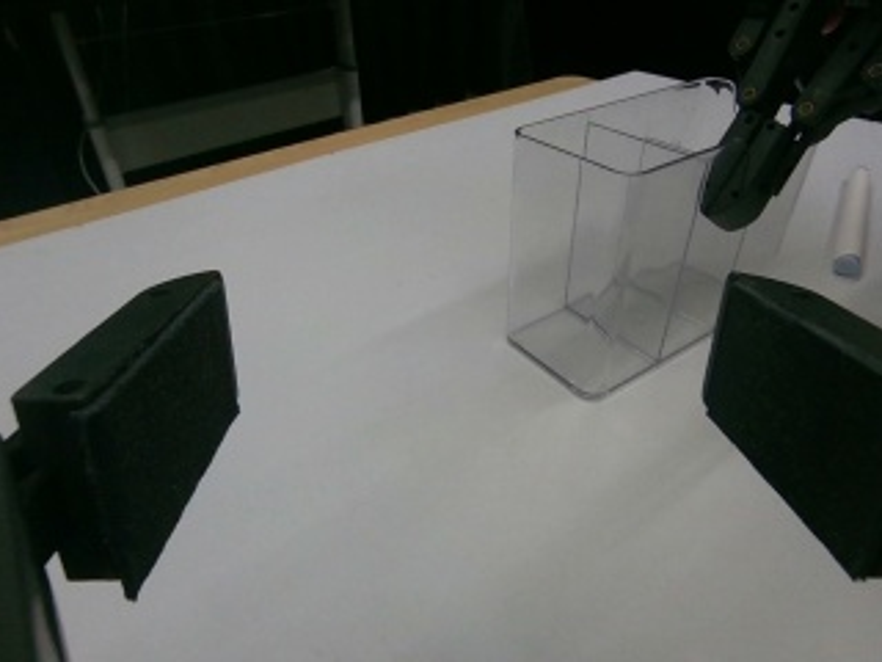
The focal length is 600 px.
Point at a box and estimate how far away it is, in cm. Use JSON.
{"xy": [616, 249], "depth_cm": 22.5}
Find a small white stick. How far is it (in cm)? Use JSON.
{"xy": [850, 219], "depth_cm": 36.1}
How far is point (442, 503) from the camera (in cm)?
22.2
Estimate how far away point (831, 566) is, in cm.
19.5
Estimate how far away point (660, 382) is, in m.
0.27
